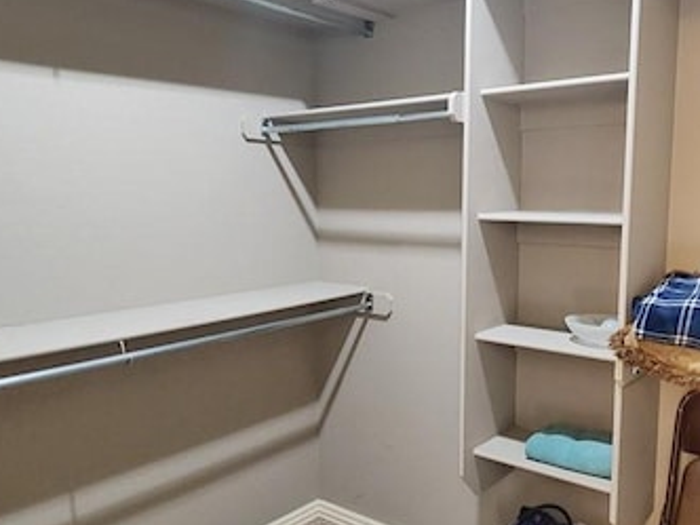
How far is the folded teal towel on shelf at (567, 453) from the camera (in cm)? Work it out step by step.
Endpoints: (525, 439), (612, 459)
Real size ≈ 25.5 cm
Size in pixels = √((612 - 525)² + (459 - 439)²) = 89 px
Focal length ≈ 630 px
Depth = focal length × real size / size in pixels = 630 × 25.5 / 89 = 180.5 cm
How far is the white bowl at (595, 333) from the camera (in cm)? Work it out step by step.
Endpoints: (565, 323), (620, 327)
Real size ≈ 15.2 cm
Size in pixels = √((620 - 565)² + (327 - 323)²) = 55 px
Depth = focal length × real size / size in pixels = 630 × 15.2 / 55 = 174.1 cm
